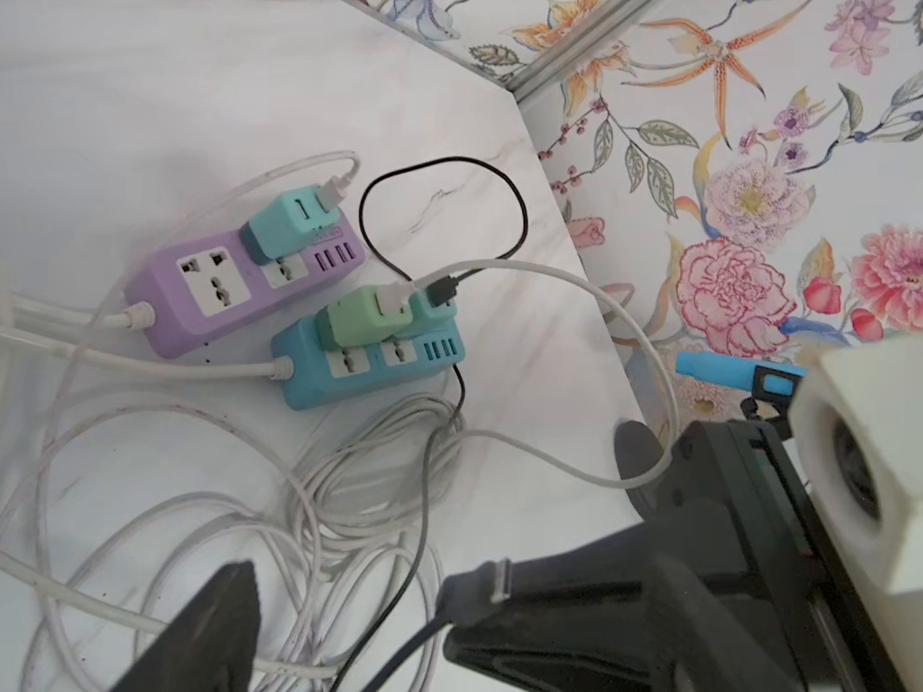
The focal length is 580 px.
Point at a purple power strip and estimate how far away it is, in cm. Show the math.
Position in the image: (206, 288)
Opposite edges: (225, 231), (264, 314)
Apparent span = sqrt((264 - 225)^2 + (314 - 231)^2) = 92 px
True span: about 5.2 cm
Distance = focal length * true span / apparent span = 580 * 5.2 / 92 = 32.8 cm
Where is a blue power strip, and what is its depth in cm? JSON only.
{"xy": [338, 375], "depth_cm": 36.4}
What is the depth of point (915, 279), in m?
0.66
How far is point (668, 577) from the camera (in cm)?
8.8
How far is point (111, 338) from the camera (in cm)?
29.9
